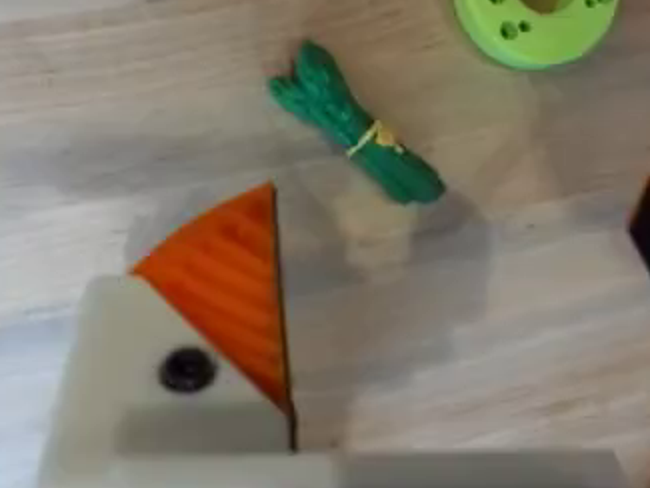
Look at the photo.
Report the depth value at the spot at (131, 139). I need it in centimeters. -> 36.5 cm.
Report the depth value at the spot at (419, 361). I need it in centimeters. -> 39.4 cm.
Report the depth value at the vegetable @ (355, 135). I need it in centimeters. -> 37.0 cm.
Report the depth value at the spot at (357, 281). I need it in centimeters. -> 38.8 cm.
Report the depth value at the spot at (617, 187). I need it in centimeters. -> 42.3 cm.
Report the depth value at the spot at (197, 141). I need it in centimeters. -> 37.2 cm.
